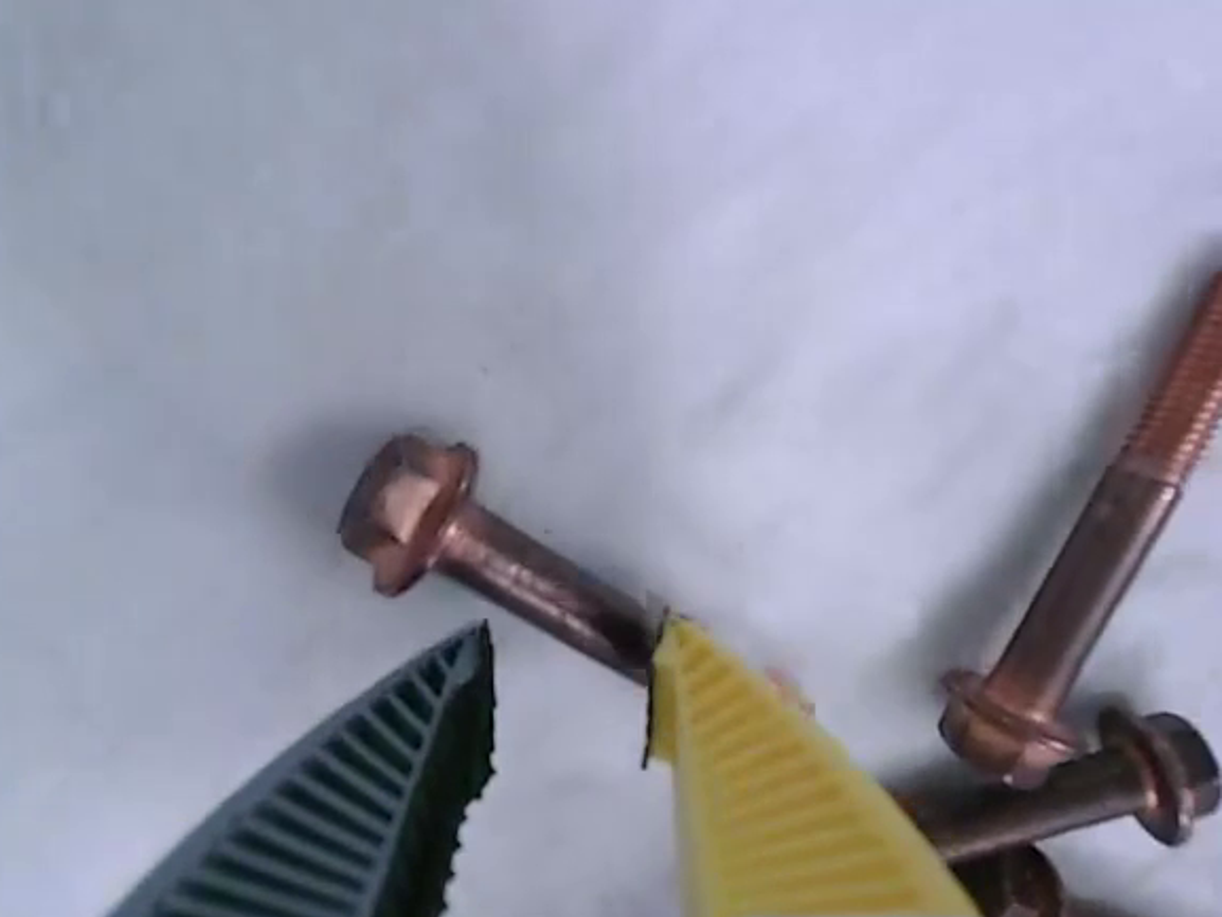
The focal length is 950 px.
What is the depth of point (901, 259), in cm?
13.6
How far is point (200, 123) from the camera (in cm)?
11.8
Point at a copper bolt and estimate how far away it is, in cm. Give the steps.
Pixel: (481, 551)
Opposite edges: (353, 494), (612, 585)
Size in the image = √((612 - 353)² + (585 - 494)²) = 275 px
True size ≈ 4.2 cm
Distance = focal length × true size / size in the image = 950 × 4.2 / 275 = 14.5 cm
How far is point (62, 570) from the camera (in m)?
0.133
